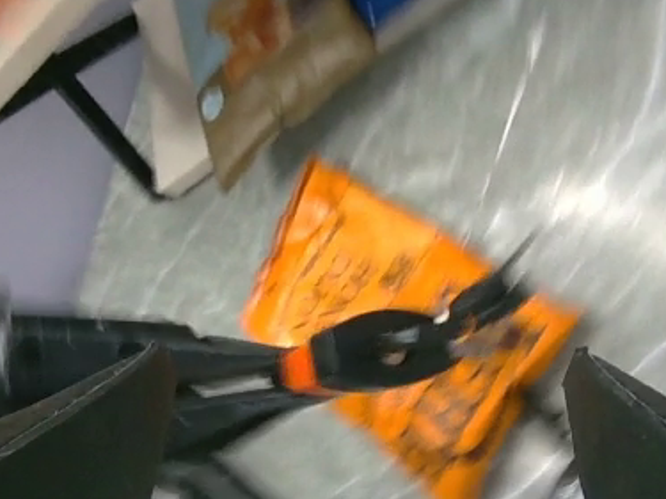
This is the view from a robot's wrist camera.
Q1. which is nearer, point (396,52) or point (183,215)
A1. Point (396,52).

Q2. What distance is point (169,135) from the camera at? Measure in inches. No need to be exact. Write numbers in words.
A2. Twenty-nine inches.

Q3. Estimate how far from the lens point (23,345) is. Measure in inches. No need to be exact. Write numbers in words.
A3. Nine inches.

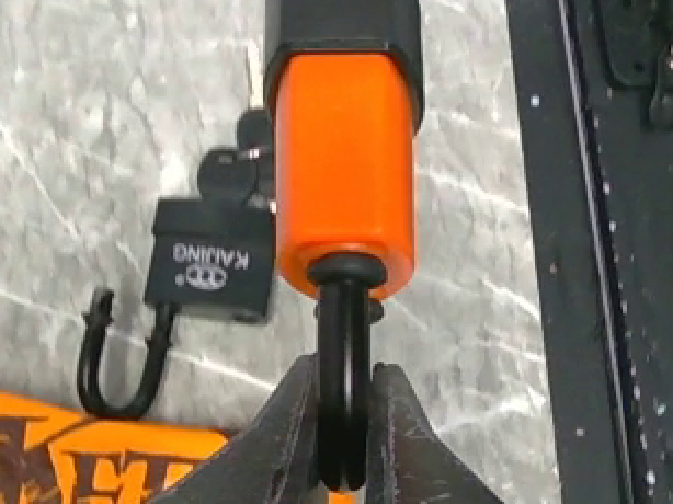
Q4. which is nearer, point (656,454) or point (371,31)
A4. Point (371,31).

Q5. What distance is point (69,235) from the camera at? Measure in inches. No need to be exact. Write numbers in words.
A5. Fifteen inches.

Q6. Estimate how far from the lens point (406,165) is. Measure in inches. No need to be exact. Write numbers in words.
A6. Four inches.

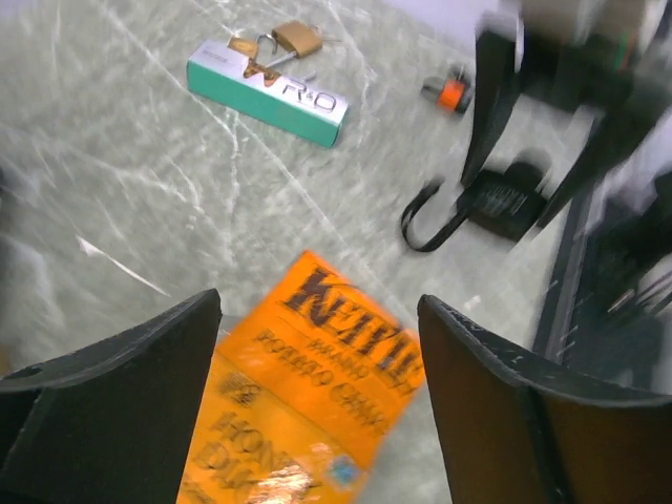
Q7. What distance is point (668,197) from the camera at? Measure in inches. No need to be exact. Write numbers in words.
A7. Seventeen inches.

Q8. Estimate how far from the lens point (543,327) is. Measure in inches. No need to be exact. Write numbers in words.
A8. Eighteen inches.

